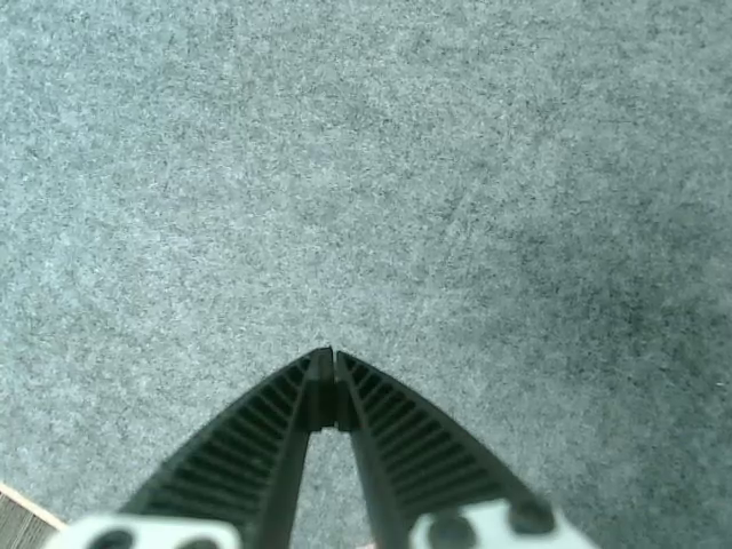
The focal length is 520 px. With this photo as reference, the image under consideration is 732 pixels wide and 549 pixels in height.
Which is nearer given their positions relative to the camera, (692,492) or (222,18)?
(692,492)

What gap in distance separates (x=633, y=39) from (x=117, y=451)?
0.329 m

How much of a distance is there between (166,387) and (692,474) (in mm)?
259

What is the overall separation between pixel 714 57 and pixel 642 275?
0.111 m

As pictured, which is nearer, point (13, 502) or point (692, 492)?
point (692, 492)

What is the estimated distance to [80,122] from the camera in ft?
0.904

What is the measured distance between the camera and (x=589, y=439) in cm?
24.7

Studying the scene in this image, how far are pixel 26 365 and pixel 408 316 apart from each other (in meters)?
0.202

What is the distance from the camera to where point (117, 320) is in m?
0.270

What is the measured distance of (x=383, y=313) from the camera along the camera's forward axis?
0.843 ft

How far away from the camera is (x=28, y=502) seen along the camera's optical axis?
0.268 meters

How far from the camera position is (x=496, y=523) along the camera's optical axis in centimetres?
7.2

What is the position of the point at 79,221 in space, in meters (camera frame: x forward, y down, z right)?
(0.273, -0.028, -0.150)

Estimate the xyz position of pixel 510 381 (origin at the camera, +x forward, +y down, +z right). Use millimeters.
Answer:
(250, 51, 71)

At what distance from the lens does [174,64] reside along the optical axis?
0.894 feet

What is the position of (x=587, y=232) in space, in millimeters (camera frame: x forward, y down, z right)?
(250, -20, 108)

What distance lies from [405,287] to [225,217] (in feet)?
0.326

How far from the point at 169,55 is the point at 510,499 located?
275 mm

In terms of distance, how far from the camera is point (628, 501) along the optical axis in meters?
0.244

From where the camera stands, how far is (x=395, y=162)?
260 millimetres
